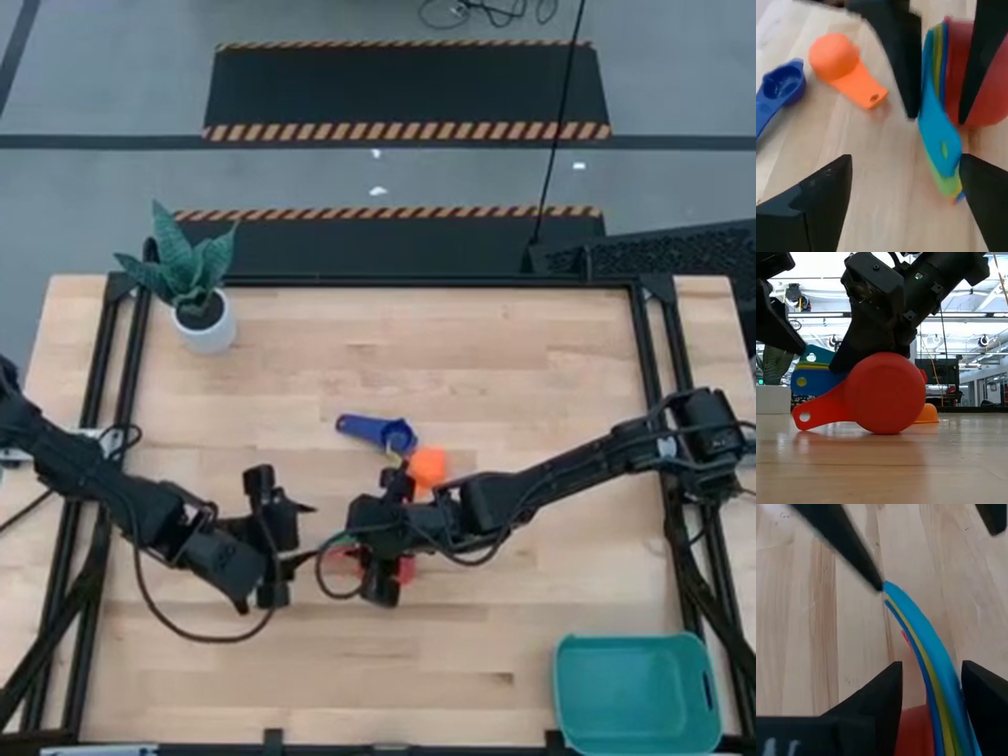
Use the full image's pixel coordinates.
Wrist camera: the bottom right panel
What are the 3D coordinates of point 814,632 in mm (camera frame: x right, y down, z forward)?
(-57, 2, 201)

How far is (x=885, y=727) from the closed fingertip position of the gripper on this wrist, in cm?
4.4

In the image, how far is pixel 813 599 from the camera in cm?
21.5

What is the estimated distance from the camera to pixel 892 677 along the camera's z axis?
8.6 cm

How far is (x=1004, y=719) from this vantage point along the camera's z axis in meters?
0.06

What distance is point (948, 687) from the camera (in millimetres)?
96

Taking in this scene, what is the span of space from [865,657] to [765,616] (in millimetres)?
107

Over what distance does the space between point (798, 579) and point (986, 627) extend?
178 millimetres

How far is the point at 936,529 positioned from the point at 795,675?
181 mm

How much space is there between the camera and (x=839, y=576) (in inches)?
8.60

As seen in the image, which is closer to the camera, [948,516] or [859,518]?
[948,516]

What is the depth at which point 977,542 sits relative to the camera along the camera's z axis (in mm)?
196

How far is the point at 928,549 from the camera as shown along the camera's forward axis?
205 millimetres

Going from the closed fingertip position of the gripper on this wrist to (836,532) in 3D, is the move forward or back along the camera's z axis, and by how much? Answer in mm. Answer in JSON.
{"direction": "back", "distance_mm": 19}

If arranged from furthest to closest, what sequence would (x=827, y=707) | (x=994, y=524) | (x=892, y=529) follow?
(x=892, y=529) → (x=827, y=707) → (x=994, y=524)

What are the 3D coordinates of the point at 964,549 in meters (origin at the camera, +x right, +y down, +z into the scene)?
(0.074, -0.073, 0.196)

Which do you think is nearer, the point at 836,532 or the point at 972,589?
the point at 836,532

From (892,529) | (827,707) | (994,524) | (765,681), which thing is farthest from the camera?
(892,529)

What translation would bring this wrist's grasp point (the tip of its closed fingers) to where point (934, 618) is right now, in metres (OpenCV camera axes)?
(0.019, -0.028, 0.072)

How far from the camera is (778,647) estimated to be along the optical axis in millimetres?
204

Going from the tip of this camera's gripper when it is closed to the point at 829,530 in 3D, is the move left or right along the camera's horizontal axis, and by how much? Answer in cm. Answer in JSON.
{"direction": "left", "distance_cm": 4.3}

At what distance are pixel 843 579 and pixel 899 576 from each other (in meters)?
0.05

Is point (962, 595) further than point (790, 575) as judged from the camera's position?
No

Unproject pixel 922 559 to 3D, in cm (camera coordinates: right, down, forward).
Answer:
(3.7, -6.4, 20.3)

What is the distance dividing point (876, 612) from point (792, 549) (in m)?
0.12

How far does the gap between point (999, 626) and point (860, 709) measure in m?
0.14

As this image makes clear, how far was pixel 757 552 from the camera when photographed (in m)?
0.26
